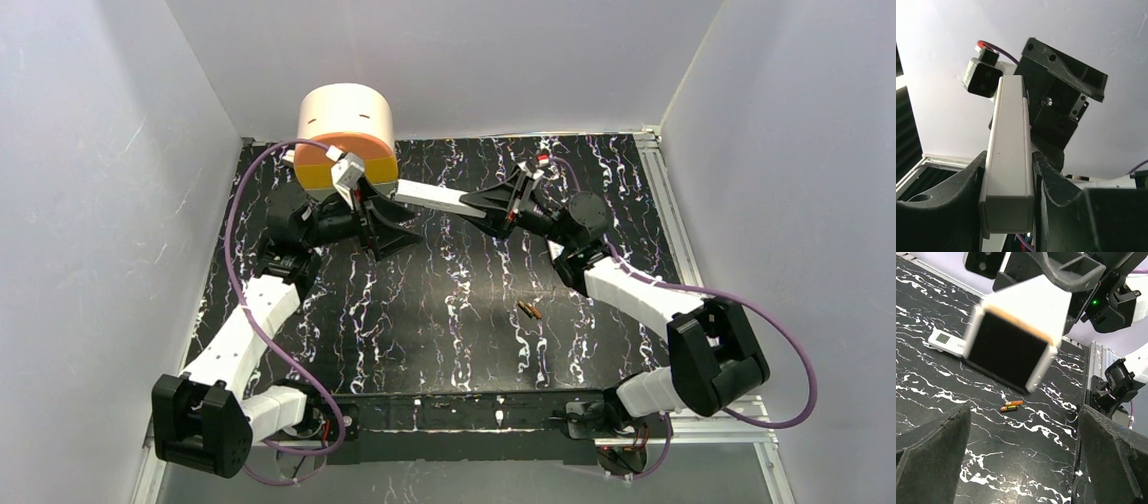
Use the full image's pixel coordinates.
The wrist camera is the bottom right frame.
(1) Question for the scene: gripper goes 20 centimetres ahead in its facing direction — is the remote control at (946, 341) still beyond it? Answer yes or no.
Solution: yes
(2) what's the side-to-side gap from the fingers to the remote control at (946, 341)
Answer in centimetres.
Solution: 18.9 centimetres left
